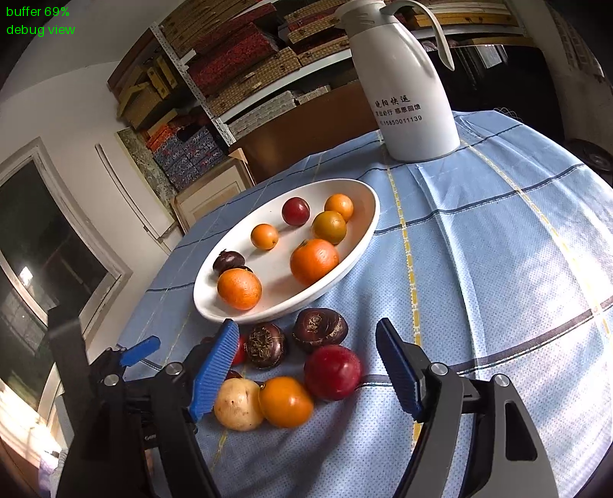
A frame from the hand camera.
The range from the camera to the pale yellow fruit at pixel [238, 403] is 5.4 in.
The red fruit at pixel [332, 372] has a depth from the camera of 5.2 in.
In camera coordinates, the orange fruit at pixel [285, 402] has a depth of 5.1 in.
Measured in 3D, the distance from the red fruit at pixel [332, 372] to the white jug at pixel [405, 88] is 14.4 in.
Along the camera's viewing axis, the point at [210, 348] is 3.5 in out.
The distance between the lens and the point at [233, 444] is 5.7 in.
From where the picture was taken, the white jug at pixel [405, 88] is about 10.0 in away.
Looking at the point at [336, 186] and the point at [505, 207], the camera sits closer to the point at [505, 207].
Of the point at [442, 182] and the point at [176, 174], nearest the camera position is the point at [442, 182].
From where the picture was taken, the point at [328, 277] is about 7.2 in away.
